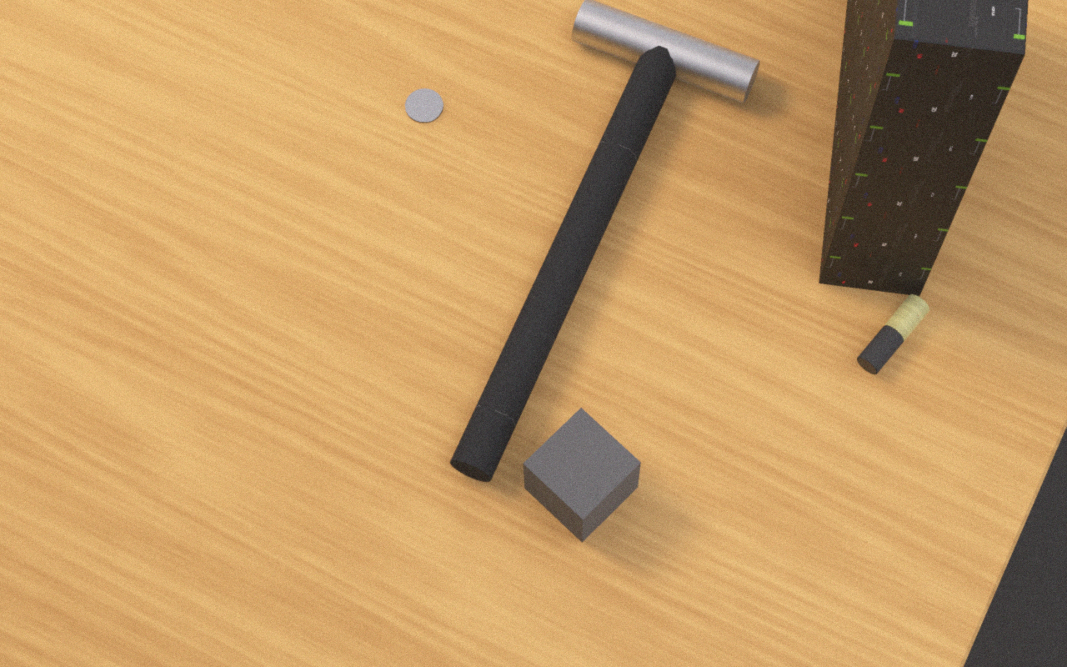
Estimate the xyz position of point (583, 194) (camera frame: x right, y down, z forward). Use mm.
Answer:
(29, -79, 1106)

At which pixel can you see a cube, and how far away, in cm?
[581, 474], 102.2 cm

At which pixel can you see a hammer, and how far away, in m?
(593, 206), 1.101 m

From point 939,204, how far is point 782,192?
15.0 cm

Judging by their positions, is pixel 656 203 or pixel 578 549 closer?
pixel 578 549

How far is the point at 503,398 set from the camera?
3.472 feet

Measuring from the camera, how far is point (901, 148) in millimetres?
948

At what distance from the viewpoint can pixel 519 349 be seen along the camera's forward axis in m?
1.069

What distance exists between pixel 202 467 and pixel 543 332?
20.4 centimetres

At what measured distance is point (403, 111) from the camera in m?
1.155

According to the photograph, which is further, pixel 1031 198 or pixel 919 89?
pixel 1031 198

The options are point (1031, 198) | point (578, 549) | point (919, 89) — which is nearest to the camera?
point (919, 89)

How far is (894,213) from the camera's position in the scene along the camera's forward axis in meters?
1.013

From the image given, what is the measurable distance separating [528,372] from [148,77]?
12.00 inches

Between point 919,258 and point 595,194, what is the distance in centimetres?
18.5

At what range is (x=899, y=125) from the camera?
92.7cm

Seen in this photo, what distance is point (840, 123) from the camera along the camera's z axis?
43.34 inches

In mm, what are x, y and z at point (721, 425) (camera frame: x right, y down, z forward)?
(105, 51, 1077)

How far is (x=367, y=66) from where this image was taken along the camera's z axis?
116.6 cm
